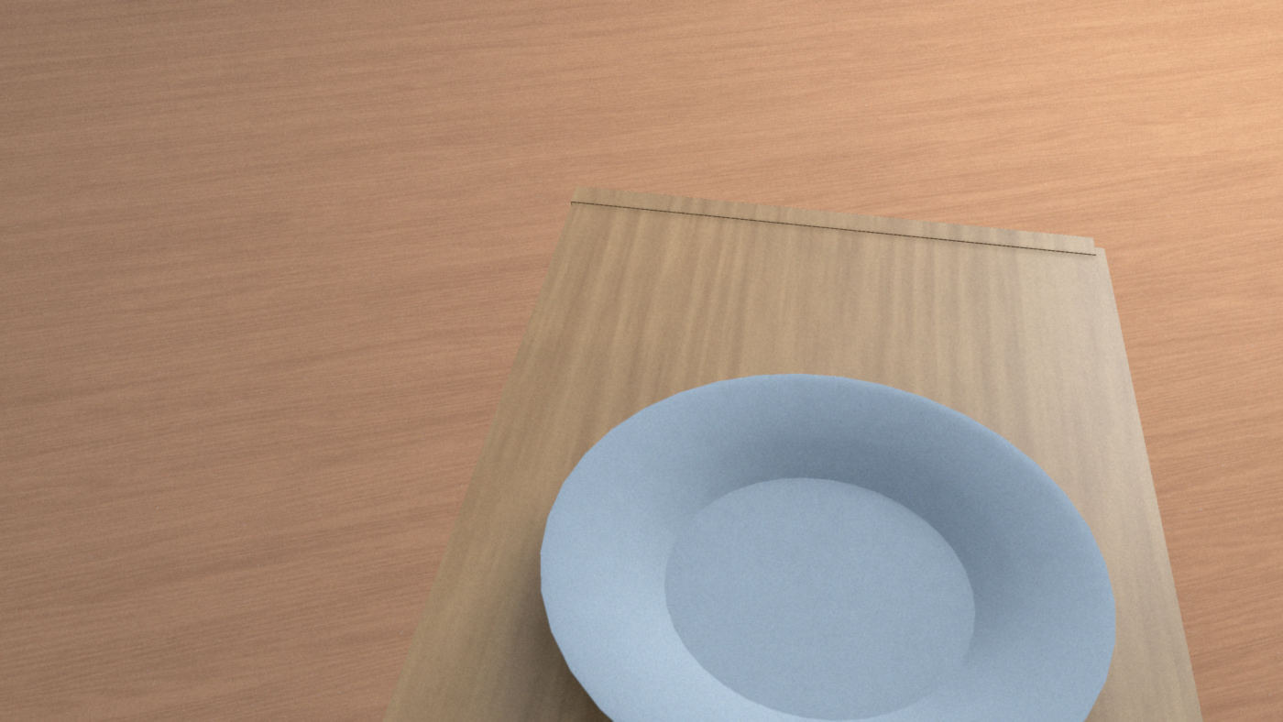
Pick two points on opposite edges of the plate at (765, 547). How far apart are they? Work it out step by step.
Physical span: about 14.3 cm
Opposite edges: (542, 547), (1098, 547)
Span in the image = 1098 - 542 = 556 px
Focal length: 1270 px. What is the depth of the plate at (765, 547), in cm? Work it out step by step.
Distance from the camera = focal length * physical span / span in the image = 1270 * 14.3 / 556 = 32.7 cm
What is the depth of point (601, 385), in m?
0.40
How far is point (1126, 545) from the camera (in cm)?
35.0
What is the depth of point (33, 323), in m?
1.21
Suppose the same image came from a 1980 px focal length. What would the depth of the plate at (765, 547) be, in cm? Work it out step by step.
Distance from the camera = focal length * physical span / span in the image = 1980 * 14.3 / 556 = 50.9 cm
